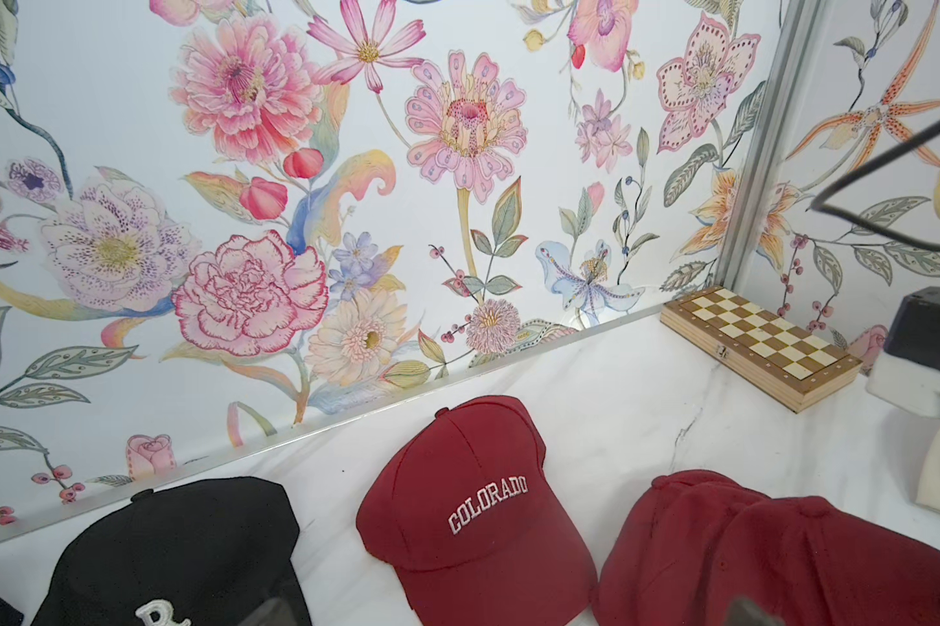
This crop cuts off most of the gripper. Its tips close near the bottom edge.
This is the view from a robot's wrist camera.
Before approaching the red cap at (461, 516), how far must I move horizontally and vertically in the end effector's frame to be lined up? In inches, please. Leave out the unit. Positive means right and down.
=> (-1.6, 6.8)
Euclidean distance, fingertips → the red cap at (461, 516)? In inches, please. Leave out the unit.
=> 11.0
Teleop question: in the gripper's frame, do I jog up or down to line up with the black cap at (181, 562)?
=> down
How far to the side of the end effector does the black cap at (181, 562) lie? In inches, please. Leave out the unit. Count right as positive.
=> -9.7
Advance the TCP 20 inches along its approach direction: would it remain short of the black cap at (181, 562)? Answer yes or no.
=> no
